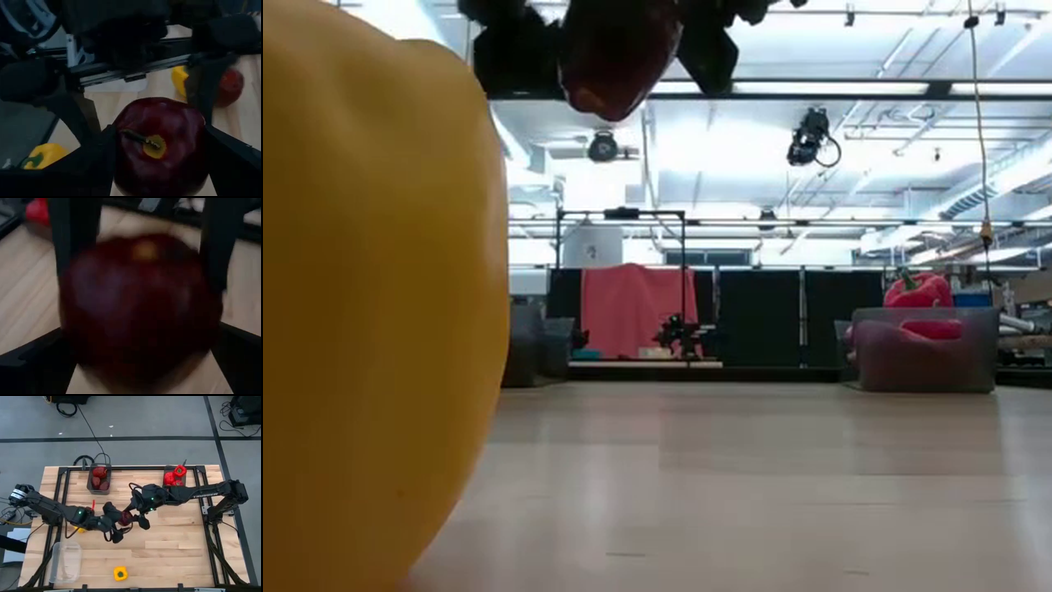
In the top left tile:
fingers closest to the dark maroon fruit at 158,148 or the red fruit at 230,86:
The dark maroon fruit.
